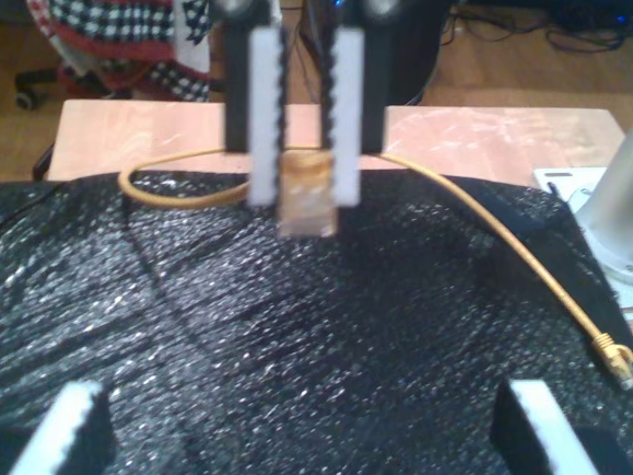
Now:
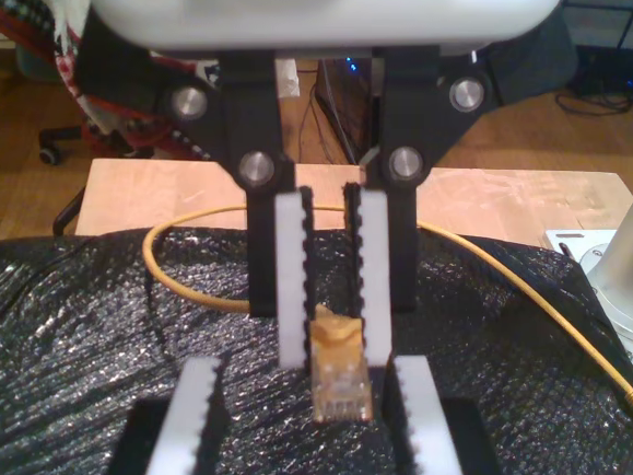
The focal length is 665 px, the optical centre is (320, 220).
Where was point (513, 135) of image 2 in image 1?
[502, 73]
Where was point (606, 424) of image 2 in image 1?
[591, 364]
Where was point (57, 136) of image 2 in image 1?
[32, 79]
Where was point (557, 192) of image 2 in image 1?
[546, 130]
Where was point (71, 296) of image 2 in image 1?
[42, 243]
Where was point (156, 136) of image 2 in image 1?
[134, 76]
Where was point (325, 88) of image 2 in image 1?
[309, 25]
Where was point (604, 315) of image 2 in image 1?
[591, 255]
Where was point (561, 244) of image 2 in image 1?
[549, 183]
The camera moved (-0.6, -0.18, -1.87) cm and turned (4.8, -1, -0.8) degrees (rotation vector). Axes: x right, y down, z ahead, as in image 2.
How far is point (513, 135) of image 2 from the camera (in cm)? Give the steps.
Same point in image 1: (502, 73)
Lens distortion: small
Without the rotation = (502, 73) rotated by (-4.8, 1, 0.8) degrees = (513, 133)
Parallax in y = 133 - 135 = -2 px, too small to triangulate
Estimated depth ≈ 228.9 cm
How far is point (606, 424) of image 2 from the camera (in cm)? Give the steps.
Same point in image 1: (591, 364)
Lens distortion: small
Without the rotation = (591, 364) rotated by (-4.8, 1, 0.8) degrees = (608, 429)
Parallax in y = 429 - 424 = 5 px, too small to triangulate
Estimated depth ≈ 47.5 cm
